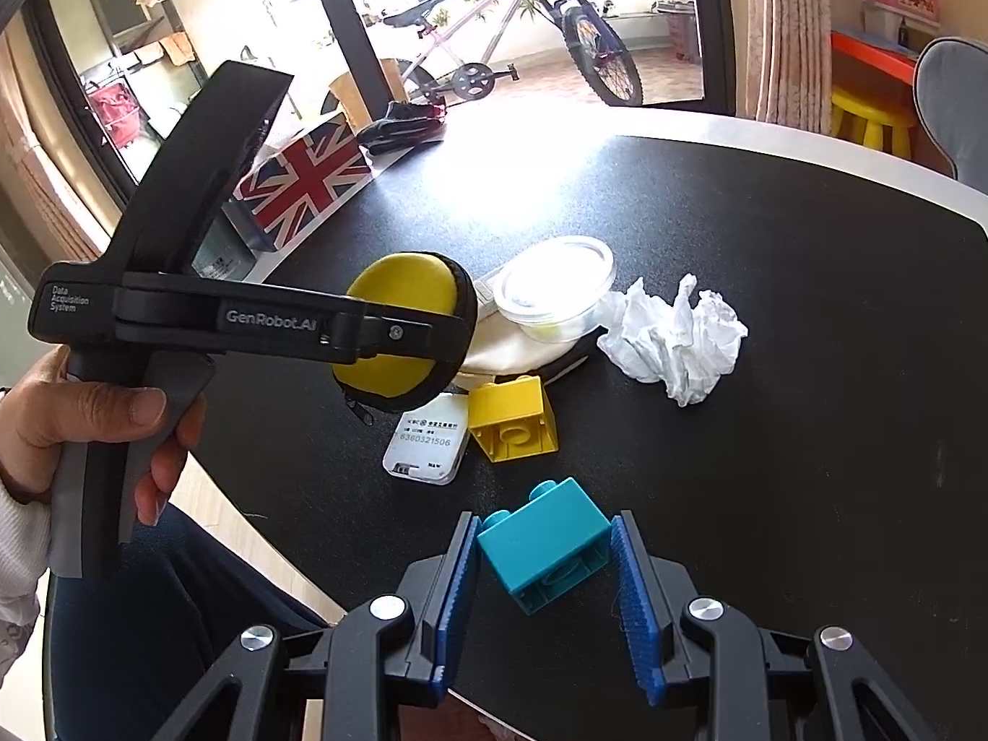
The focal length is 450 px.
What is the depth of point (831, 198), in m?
0.26
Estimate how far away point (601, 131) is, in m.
0.38
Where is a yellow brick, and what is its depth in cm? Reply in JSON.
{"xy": [513, 418], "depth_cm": 17.3}
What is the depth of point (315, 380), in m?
0.26
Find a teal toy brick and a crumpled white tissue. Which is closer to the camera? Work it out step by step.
Teal toy brick: at (547, 552), depth: about 10.8 cm
Crumpled white tissue: at (677, 342), depth: about 16.5 cm
Compare the depths: 10.8 < 16.5
Closer: teal toy brick
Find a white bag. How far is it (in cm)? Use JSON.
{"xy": [503, 353], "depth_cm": 21.1}
